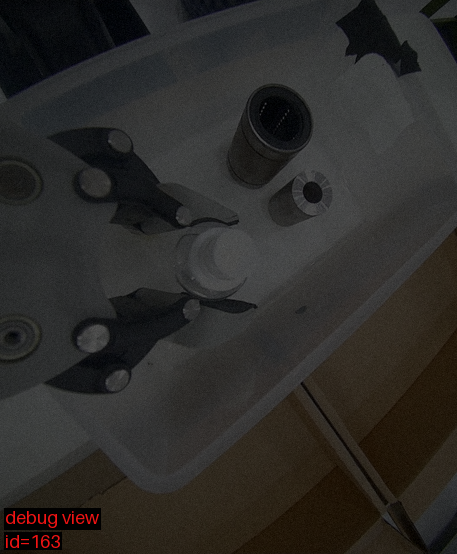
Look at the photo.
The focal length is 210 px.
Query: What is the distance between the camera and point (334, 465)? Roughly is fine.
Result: About 22 cm.
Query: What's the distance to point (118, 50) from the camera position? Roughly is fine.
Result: Approximately 9 cm.
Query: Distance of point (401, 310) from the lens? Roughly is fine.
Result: 25 cm.
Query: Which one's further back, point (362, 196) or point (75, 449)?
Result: Point (362, 196) is deeper.
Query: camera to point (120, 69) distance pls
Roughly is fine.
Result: 10 cm.
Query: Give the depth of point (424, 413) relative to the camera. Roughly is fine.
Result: Close to 22 cm.
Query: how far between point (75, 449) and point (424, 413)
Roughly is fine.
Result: Around 37 cm.
